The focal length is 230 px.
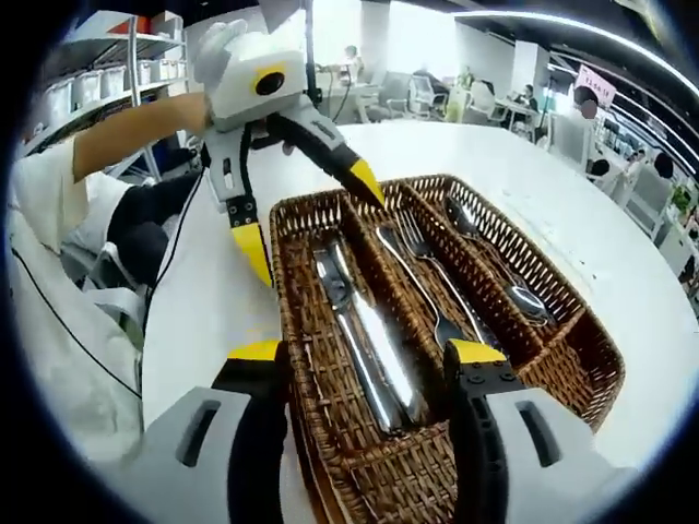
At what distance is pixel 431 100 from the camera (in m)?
2.655

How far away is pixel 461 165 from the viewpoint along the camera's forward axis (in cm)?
47.3

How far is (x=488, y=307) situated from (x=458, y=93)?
3.320 m

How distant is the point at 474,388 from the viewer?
0.201ft

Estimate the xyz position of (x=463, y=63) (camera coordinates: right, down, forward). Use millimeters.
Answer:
(1694, -3022, 2716)

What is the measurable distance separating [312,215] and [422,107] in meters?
3.153

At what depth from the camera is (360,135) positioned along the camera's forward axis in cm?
61.4

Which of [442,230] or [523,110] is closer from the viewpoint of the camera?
[442,230]

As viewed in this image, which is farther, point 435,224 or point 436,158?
point 436,158

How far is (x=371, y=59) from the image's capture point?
2.473m

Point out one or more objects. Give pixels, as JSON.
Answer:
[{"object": "white round table", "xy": [579, 209]}, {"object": "brown wicker basket", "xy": [595, 377]}]

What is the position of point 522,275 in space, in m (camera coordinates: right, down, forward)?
(0.183, 0.036, 0.218)

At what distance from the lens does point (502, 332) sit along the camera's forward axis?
0.164 meters

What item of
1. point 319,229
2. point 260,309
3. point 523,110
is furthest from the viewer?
point 523,110

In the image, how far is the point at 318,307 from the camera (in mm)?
206

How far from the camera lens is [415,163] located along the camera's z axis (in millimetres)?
464

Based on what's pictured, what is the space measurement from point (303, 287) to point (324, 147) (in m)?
0.132

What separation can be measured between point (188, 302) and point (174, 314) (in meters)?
0.024
